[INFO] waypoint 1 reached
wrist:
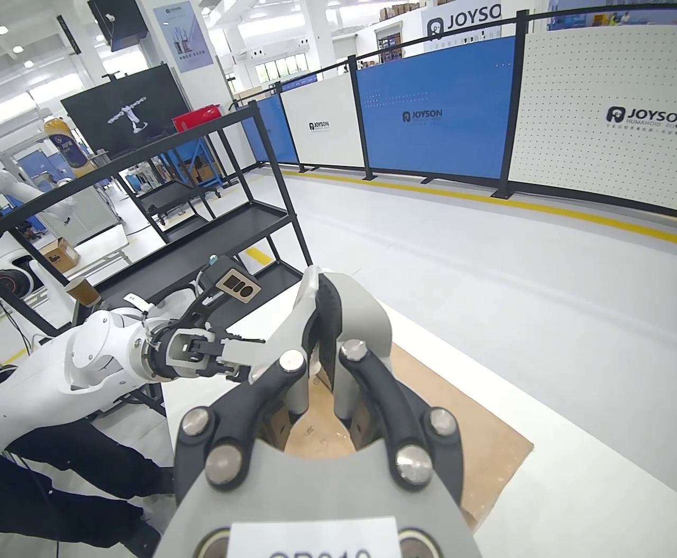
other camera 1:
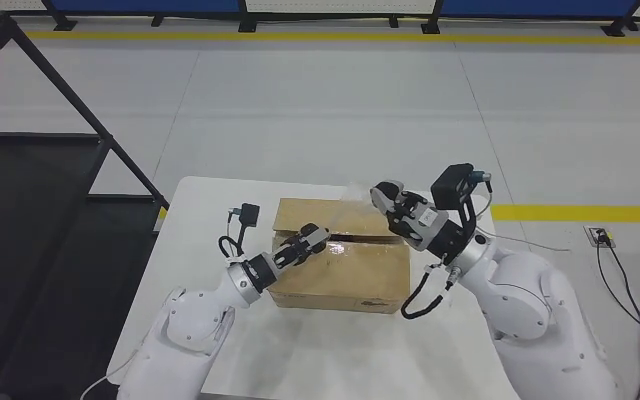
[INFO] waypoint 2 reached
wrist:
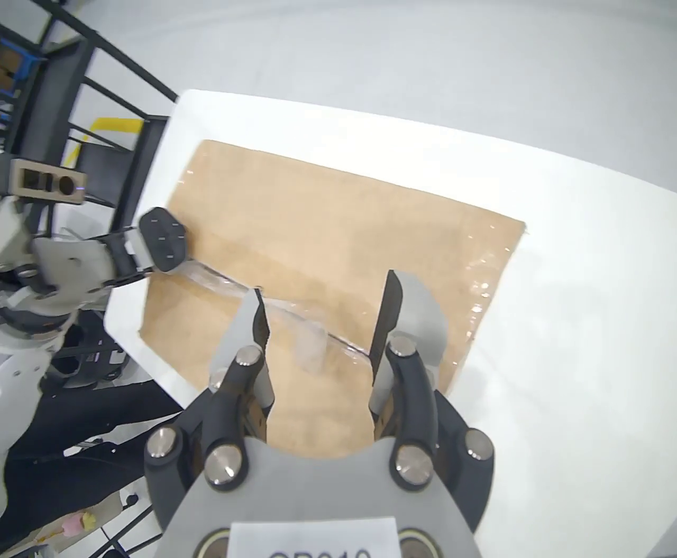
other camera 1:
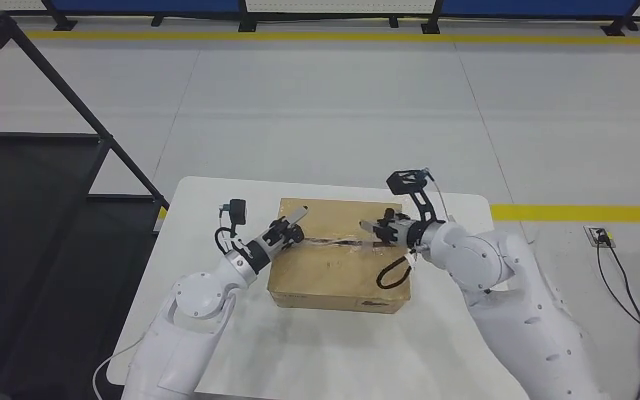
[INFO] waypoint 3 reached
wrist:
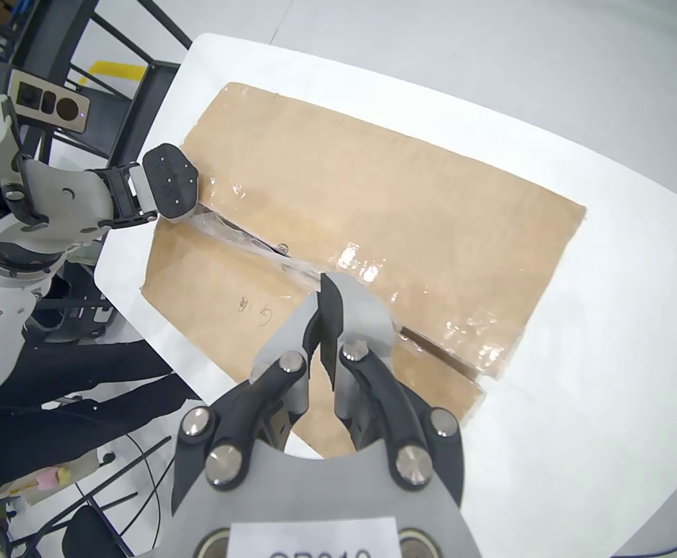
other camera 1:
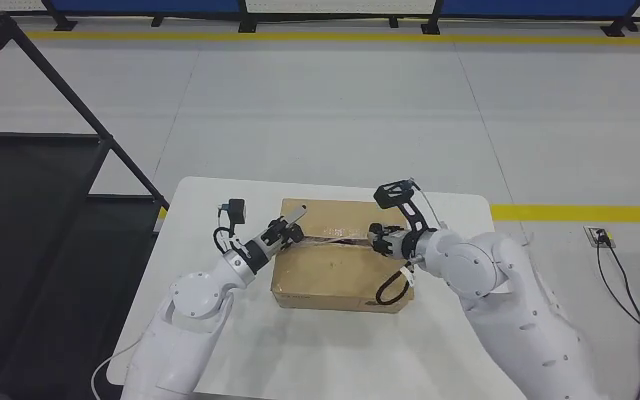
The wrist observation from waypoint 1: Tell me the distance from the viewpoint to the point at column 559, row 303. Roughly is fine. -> 1.2 m
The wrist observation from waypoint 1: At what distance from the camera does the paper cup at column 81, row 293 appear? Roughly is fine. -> 0.8 m
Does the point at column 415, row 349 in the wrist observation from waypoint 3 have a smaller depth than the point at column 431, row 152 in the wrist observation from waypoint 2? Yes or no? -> yes
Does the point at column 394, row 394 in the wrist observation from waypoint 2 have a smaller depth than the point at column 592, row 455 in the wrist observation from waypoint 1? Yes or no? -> yes
